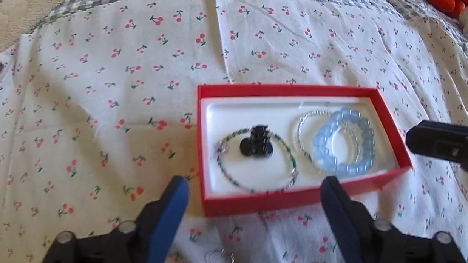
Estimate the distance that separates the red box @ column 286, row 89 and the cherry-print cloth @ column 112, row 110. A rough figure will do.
About 7 in, straight-line.

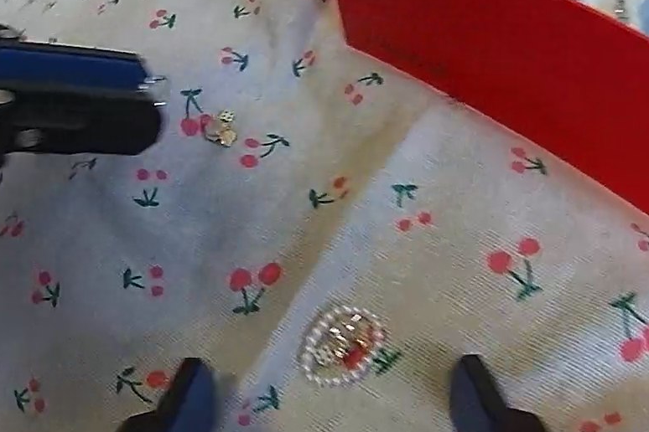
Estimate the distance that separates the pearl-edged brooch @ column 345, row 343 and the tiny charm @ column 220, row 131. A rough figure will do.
About 3 in, straight-line.

